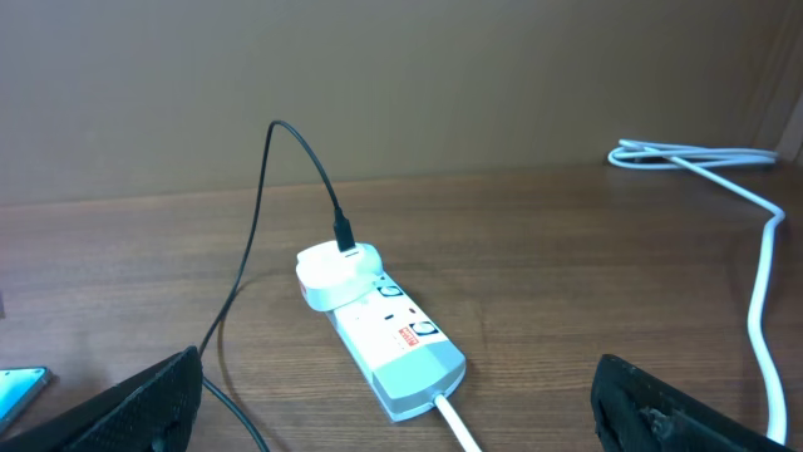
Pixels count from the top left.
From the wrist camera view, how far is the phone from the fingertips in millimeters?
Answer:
374mm
